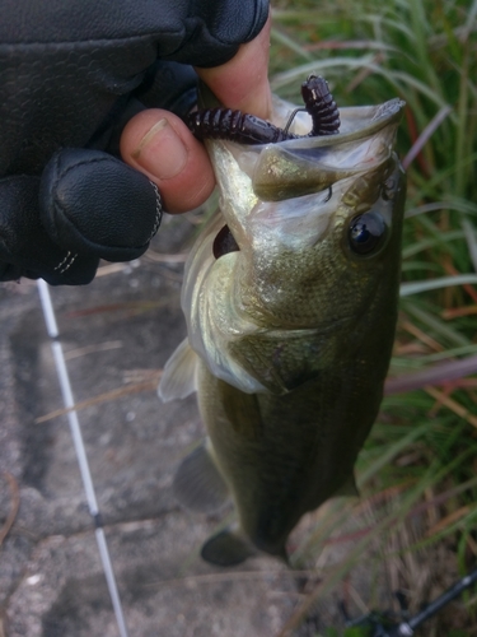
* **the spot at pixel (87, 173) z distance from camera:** 21 centimetres
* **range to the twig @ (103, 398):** 37 centimetres
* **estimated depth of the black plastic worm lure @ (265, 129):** 21 centimetres
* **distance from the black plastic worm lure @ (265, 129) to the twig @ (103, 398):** 19 centimetres
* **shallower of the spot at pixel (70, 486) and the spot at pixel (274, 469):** the spot at pixel (274, 469)
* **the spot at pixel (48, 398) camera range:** 42 centimetres
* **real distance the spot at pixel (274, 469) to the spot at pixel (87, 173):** 13 centimetres
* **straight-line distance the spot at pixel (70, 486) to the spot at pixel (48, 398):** 5 centimetres
